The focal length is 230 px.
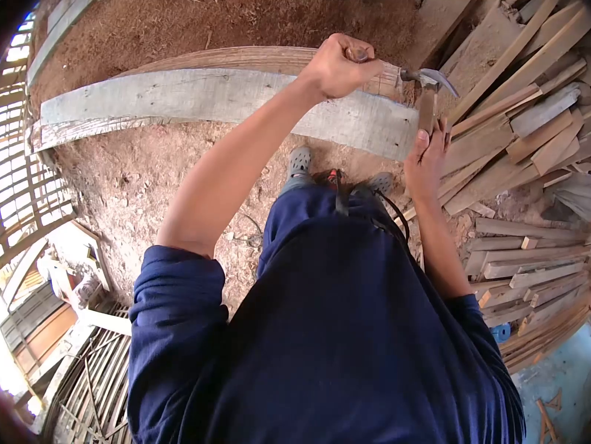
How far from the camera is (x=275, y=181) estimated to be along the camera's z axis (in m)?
1.371

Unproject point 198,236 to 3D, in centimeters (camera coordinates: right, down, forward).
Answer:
(-11.4, 1.7, 25.1)

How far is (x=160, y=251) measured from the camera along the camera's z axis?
8.20 inches

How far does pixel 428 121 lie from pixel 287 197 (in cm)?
33.8

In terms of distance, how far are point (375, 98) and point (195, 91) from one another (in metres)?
0.358

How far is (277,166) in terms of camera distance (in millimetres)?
1320

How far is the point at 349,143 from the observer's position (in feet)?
1.320

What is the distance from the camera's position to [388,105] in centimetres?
35.1

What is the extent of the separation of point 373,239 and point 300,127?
0.797ft

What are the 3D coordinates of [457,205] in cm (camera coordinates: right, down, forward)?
(111.5, -11.5, 128.0)

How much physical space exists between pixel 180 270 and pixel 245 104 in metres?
0.336

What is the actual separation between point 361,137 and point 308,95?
181mm

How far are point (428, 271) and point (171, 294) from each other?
40.3cm

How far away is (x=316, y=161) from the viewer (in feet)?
4.250

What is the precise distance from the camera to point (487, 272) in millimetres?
1291

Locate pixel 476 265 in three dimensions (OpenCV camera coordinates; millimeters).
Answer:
(1465, 357, 1395)

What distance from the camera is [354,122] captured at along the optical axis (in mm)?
380

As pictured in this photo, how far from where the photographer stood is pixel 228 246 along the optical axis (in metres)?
1.581
